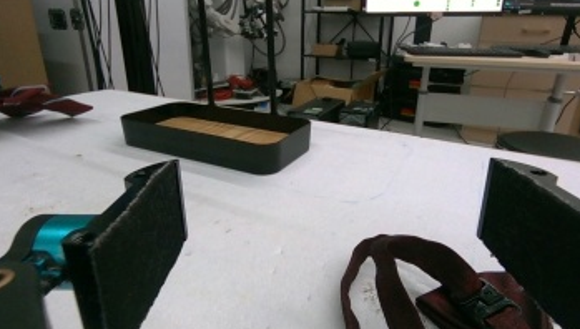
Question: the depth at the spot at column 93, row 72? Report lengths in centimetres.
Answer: About 210cm.

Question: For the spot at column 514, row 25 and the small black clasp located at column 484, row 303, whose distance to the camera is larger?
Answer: The spot at column 514, row 25.

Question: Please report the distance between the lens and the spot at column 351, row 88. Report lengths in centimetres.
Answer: About 252cm.

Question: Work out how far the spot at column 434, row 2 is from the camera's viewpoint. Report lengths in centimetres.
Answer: About 159cm.

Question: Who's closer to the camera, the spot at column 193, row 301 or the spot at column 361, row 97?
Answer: The spot at column 193, row 301.

